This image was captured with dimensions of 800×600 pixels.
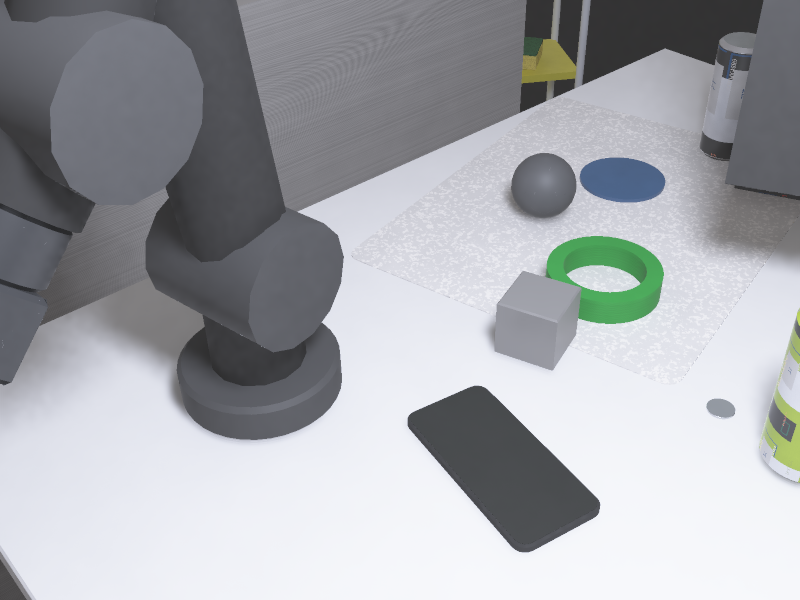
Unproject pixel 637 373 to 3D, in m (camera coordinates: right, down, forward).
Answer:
(0.199, 0.062, 0.801)

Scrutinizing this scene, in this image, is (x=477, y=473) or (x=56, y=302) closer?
(x=477, y=473)

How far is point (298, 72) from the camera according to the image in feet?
4.221

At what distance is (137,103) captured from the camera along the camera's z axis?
50.8 cm

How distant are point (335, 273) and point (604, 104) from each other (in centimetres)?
61.5

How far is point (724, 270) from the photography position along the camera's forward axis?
36.03 inches

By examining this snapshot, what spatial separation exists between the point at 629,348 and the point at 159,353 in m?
0.409

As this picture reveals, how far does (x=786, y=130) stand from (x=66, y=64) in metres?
0.541

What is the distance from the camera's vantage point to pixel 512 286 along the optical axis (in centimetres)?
81.1

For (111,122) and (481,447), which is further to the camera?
(481,447)

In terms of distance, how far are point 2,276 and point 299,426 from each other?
0.974 ft

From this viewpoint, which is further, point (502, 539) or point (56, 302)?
point (56, 302)

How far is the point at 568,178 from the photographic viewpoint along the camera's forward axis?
37.70 inches

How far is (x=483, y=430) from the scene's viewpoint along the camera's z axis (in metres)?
0.741

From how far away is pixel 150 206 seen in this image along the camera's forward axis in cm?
122.6

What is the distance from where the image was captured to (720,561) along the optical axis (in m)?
0.648

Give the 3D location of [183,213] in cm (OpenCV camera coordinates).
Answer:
(-14.8, -5.9, 65.1)
